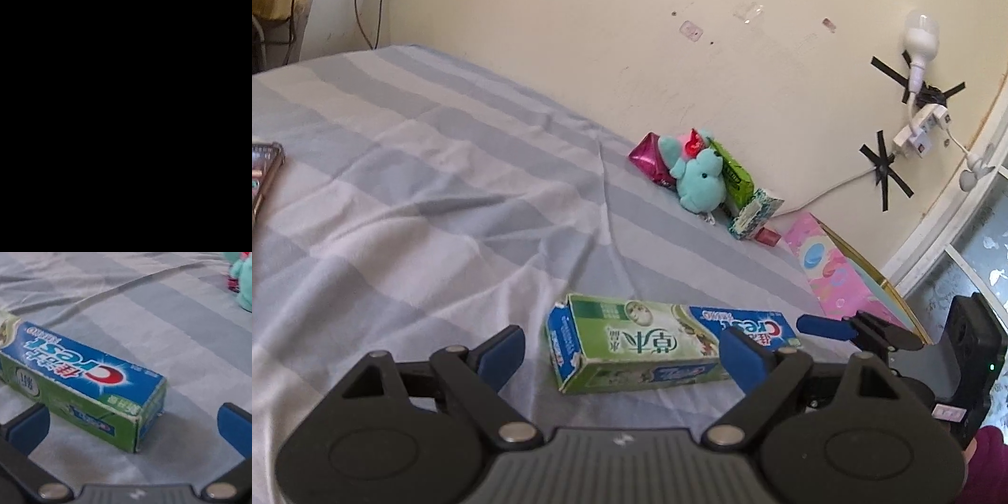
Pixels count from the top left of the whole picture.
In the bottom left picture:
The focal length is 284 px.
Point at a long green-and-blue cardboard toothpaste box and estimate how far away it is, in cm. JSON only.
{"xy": [54, 366], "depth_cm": 16.6}
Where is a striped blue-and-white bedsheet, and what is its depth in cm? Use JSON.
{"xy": [168, 292], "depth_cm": 33.2}
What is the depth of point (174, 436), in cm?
16.4
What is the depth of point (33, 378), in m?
0.167
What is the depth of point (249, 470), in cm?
6.3
